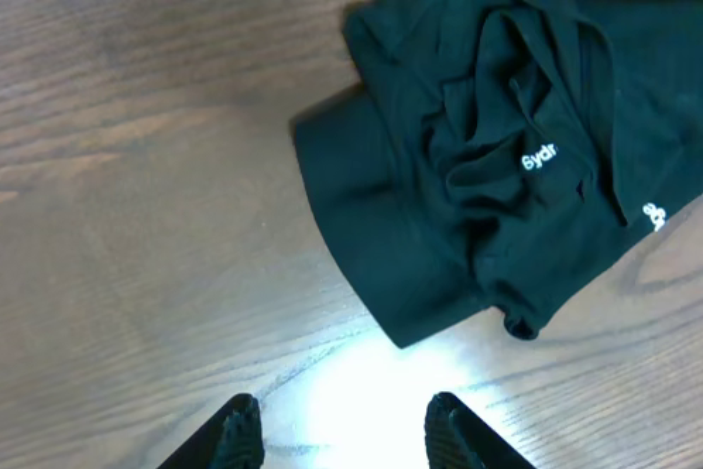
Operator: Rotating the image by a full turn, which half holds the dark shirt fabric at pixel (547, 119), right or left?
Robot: right
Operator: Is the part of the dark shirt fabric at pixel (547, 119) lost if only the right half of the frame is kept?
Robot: no
